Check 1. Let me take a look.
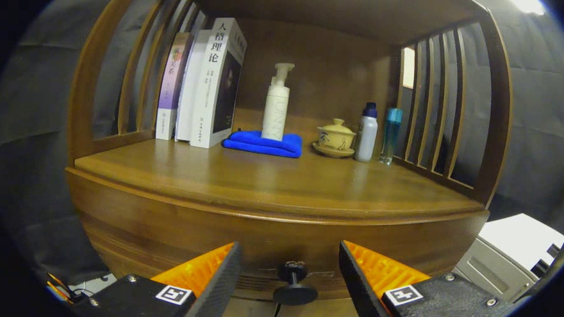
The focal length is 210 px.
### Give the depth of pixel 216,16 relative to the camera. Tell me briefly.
Around 40 centimetres.

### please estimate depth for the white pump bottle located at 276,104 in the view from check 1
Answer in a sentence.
It's roughly 38 centimetres from the lens.

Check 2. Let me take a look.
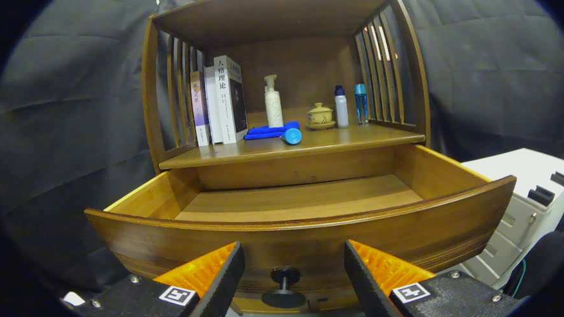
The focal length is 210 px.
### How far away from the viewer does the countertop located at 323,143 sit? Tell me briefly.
Close to 38 centimetres.

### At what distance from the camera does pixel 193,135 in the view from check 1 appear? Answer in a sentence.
It's 32 centimetres away.

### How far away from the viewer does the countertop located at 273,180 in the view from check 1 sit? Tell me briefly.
Looks like 23 centimetres.

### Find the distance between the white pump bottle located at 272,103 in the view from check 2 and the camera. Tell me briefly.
Roughly 56 centimetres.

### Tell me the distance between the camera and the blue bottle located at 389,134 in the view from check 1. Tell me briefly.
About 42 centimetres.

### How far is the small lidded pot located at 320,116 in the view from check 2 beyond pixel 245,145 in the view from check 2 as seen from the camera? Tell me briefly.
9 centimetres, approximately.

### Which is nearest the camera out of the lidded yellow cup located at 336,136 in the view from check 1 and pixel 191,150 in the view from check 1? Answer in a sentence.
The nearer one is pixel 191,150 in the view from check 1.

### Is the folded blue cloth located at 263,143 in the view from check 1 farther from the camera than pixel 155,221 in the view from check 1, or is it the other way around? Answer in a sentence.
I think the folded blue cloth located at 263,143 in the view from check 1.

